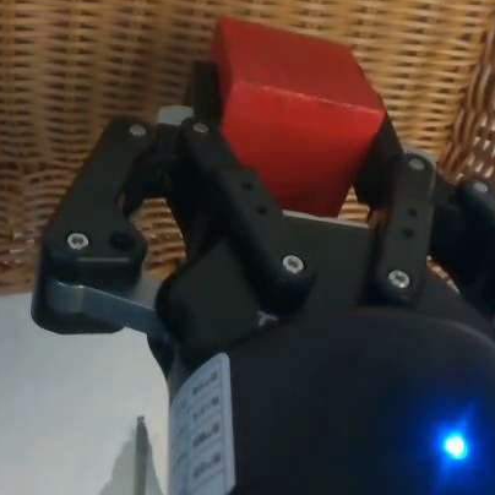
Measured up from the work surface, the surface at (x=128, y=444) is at 0.0 centimetres.
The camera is 30.0 centimetres above the work surface.
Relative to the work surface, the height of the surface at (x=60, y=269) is 19.1 centimetres.
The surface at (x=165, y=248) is 4.3 centimetres above the work surface.
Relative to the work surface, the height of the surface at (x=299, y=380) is 23.1 centimetres.
